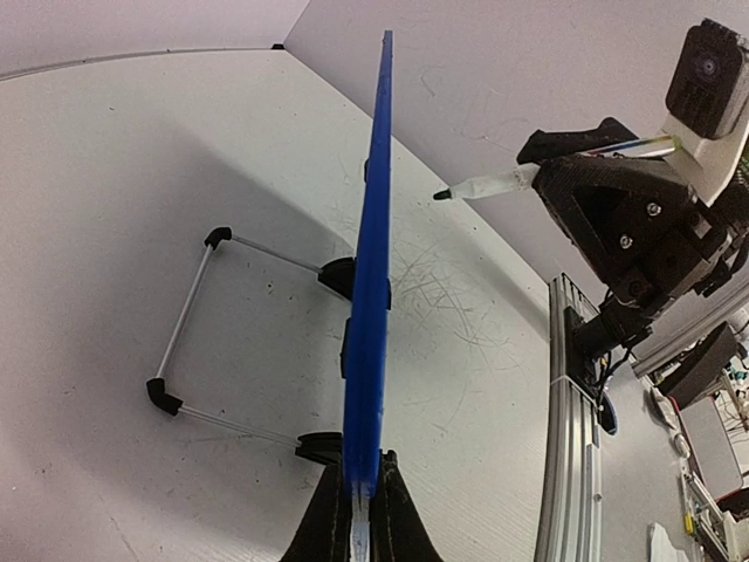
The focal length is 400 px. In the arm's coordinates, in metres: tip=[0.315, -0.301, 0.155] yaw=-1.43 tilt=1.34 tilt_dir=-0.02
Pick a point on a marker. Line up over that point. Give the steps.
Marker: pixel (492, 184)
Going straight down, the gripper lands at: (216, 538)
Offset right in the image ≈ 0.026 m
Offset up in the image ≈ 0.097 m
Image right, in the arm's axes = (cos(yaw), sin(yaw)) = (cos(-1.43), sin(-1.43)) = (0.140, -0.990)
Image up, in the arm's axes = (-sin(yaw), cos(yaw)) = (0.990, 0.140)
Move = offset right × image right + offset up × image up = 0.026 × (0.140, -0.990) + 0.097 × (0.990, 0.140) = (0.100, -0.012) m
Goal = tip + move = (0.315, -0.301) + (0.100, -0.012) = (0.415, -0.313) m
Distance to move = √(0.100² + (-0.012)²) = 0.101 m
Lined up before moving (within 0.02 m)? 0.101 ≥ 0.02, so no
